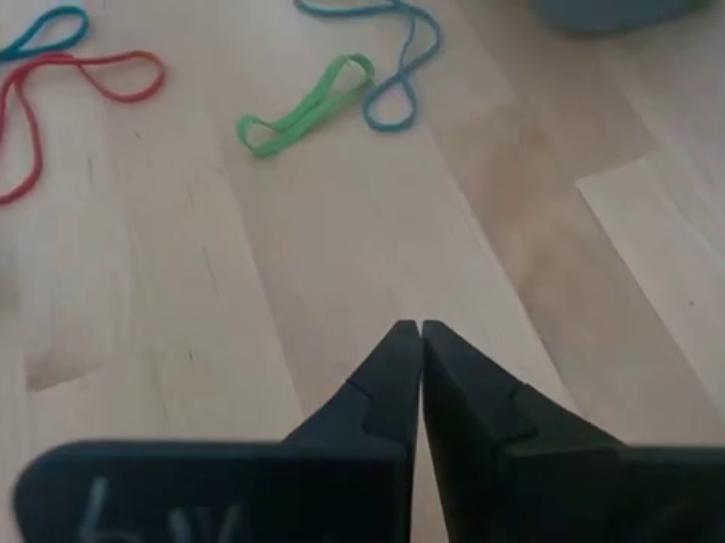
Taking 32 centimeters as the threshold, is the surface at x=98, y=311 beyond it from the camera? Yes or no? No
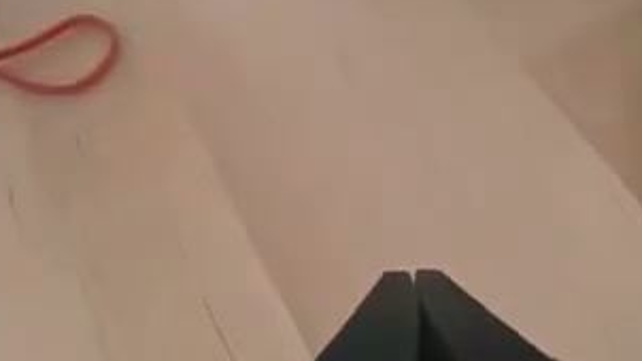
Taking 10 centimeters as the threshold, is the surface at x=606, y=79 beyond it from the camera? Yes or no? Yes
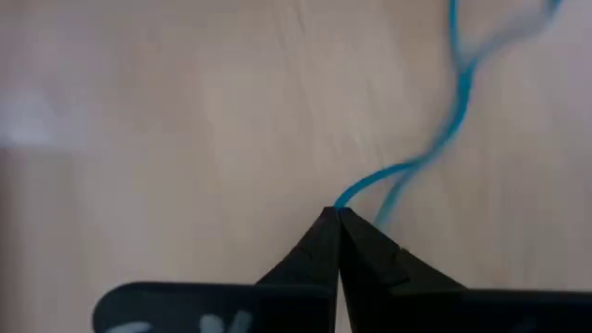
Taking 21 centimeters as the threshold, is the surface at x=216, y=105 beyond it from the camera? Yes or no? No
